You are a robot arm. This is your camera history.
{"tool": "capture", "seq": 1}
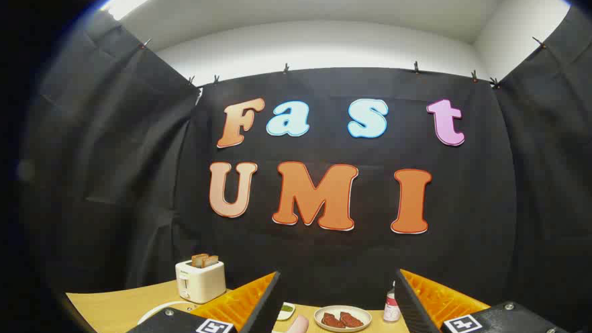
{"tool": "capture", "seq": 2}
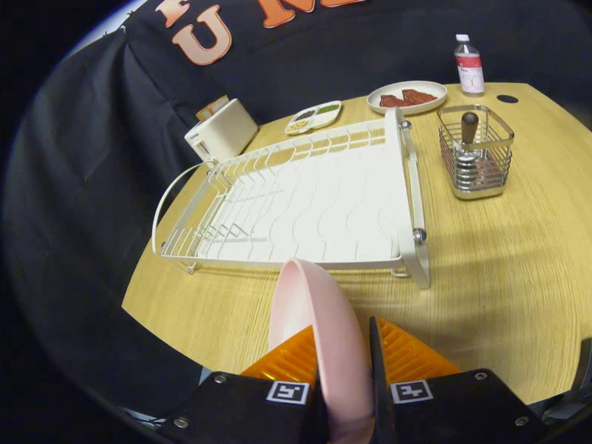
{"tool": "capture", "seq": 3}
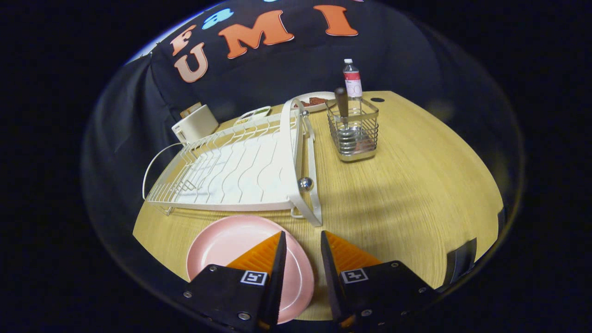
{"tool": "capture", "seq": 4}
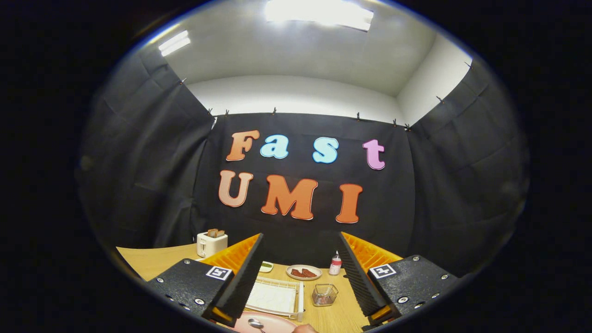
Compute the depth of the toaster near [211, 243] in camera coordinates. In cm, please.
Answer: 57.0
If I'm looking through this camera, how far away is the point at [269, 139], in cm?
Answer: 116.5
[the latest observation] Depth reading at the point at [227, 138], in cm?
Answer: 121.7
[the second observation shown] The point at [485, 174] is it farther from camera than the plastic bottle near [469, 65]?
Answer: no
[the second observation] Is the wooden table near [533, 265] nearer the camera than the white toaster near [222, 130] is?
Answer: yes
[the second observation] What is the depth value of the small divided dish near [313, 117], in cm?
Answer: 56.1
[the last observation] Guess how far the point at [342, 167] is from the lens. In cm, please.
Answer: 100.3
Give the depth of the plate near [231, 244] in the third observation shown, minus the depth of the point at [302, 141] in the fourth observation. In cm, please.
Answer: -94.0
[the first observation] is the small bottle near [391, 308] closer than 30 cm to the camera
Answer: no
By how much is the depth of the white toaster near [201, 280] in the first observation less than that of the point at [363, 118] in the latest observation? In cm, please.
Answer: 75.7
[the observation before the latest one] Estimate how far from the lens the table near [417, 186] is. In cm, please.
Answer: 17.5
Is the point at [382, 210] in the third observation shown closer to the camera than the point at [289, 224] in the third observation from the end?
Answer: yes
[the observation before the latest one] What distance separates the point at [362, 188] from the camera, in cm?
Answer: 20.3
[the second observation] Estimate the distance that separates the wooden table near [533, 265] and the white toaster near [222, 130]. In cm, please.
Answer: 69.2
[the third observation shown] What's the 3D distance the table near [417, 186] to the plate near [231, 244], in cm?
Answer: 29.1
